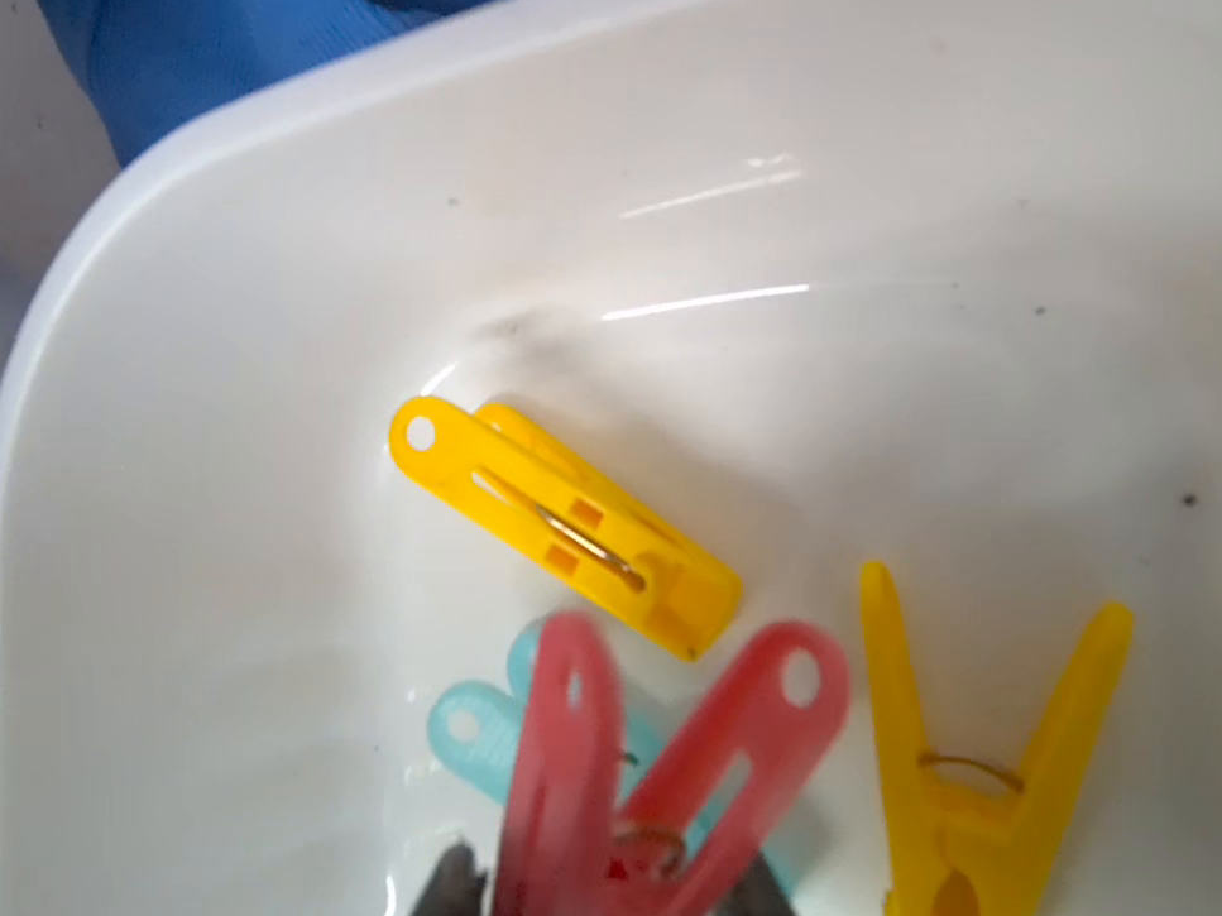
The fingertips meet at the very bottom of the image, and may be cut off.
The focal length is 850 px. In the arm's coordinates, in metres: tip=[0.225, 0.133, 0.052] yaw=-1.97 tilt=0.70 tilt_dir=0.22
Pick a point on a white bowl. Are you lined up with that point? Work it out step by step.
White bowl: pixel (1079, 87)
Spot straight below the gripper: (595, 888)
Offset right in the image ≈ 0.049 m
Offset up in the image ≈ 0.074 m
Image right, in the arm's axes = (cos(yaw), sin(yaw)) = (cos(-1.97), sin(-1.97)) = (-0.389, -0.921)
Image up, in the arm's axes = (-sin(yaw), cos(yaw)) = (0.921, -0.389)
Move = offset right × image right + offset up × image up = 0.049 × (-0.389, -0.921) + 0.074 × (0.921, -0.389) = (0.049, -0.074) m
New position = tip + move = (0.225, 0.133) + (0.049, -0.074) = (0.274, 0.059) m
Distance to move = √(0.049² + (-0.074)²) = 0.089 m
Lined up (within 0.02 m)? 0.089 ≥ 0.02, so no
